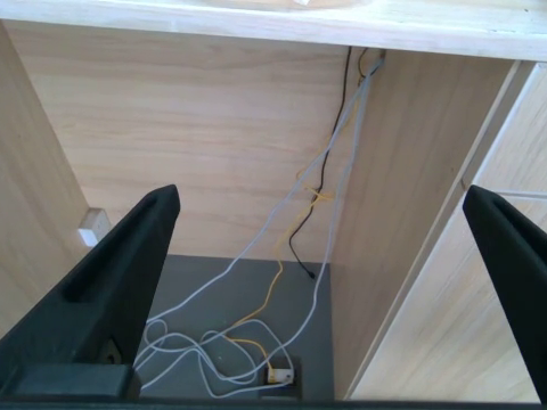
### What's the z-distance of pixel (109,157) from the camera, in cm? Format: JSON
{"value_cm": 101.2}

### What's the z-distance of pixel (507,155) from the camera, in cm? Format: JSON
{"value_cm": 30.5}

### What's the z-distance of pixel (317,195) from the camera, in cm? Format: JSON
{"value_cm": 103.3}

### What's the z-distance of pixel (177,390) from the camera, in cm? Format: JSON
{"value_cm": 101.9}

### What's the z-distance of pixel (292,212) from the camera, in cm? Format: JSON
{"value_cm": 109.6}

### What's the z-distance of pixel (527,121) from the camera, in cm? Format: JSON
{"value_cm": 28.2}

